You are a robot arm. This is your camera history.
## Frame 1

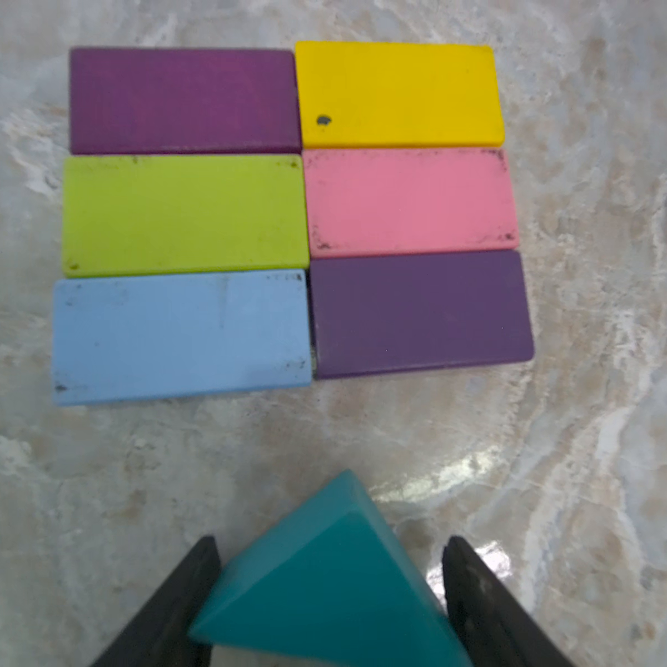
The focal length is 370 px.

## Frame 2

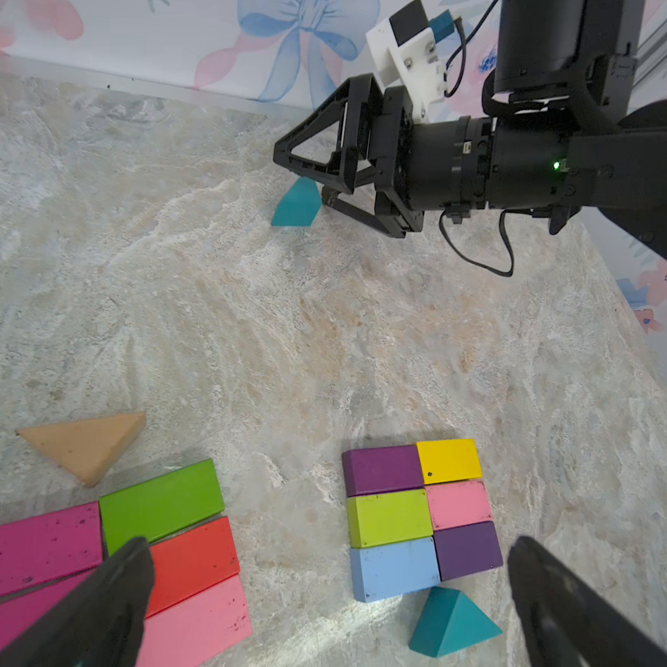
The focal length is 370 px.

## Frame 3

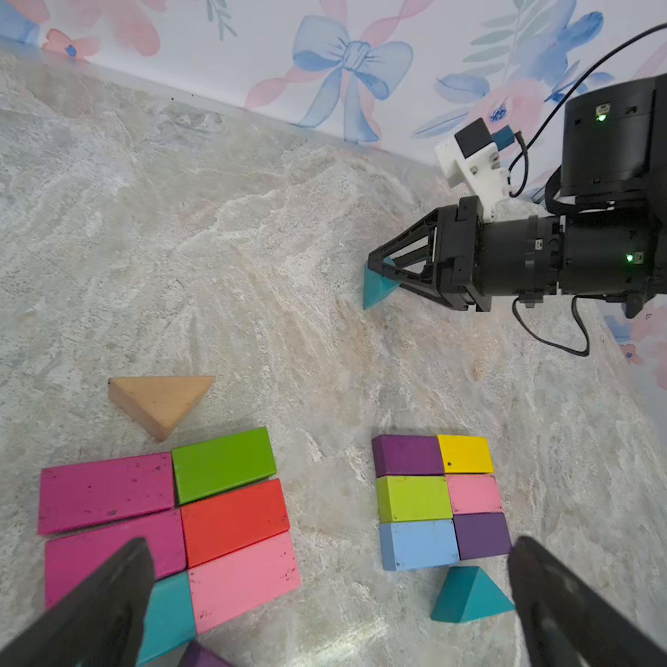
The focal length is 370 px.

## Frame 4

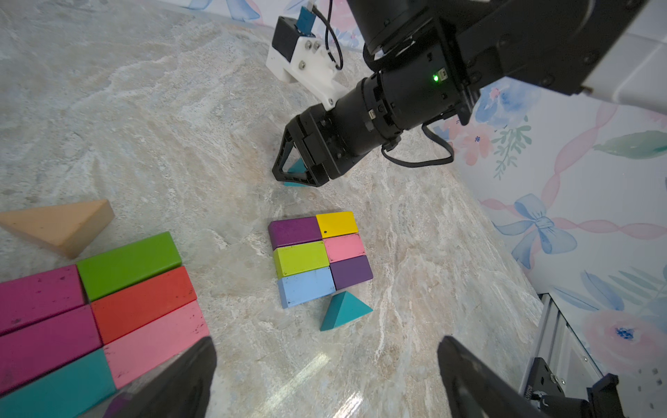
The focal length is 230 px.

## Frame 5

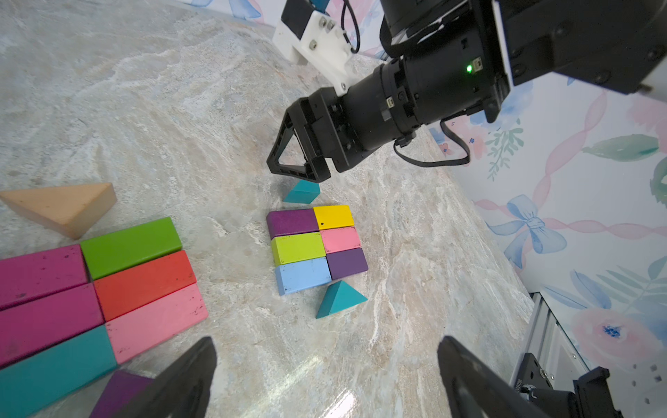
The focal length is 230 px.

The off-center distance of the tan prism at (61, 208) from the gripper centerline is one hundred eighty-nine millimetres left.
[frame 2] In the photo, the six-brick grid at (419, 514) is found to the right of the gripper.
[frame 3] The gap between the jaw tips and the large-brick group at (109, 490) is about one hundred fifty-four millimetres.
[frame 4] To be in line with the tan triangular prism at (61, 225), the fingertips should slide one hundred eighty-four millimetres left.
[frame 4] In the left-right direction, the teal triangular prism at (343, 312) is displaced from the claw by sixteen millimetres right.
